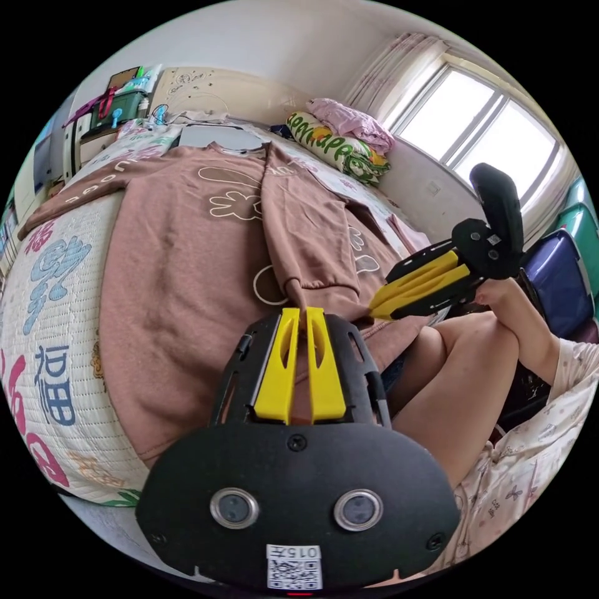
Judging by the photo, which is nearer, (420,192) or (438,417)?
(438,417)

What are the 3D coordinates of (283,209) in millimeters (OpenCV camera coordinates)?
(-42, -209, 348)

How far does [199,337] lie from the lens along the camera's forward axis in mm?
155

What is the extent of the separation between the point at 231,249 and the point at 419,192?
1.75 metres

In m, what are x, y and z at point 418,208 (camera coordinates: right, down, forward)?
(1.043, -0.869, 1.232)

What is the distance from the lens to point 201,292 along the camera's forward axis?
18.1 cm

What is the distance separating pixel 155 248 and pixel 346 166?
5.017 ft

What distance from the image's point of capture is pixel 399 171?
122.5cm

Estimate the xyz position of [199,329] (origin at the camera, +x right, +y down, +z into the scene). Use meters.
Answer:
(-0.105, 0.025, 0.159)

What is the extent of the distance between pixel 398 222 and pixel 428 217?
2.717 feet

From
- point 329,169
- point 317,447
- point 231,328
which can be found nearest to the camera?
point 317,447

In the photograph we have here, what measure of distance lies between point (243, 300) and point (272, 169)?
49.8 centimetres

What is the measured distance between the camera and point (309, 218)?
0.36 metres

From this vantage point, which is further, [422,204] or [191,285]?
[422,204]

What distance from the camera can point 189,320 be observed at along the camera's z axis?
0.16 metres

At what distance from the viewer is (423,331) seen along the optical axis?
1.231 ft

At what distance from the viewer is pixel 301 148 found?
3.863 feet

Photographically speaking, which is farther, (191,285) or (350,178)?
(350,178)

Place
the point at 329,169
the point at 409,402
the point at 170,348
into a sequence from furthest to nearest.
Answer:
the point at 329,169, the point at 409,402, the point at 170,348

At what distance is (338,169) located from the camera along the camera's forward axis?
1160mm

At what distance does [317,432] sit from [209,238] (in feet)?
0.88

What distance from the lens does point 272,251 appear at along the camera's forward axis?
245 millimetres

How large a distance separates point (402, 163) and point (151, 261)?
1993 millimetres
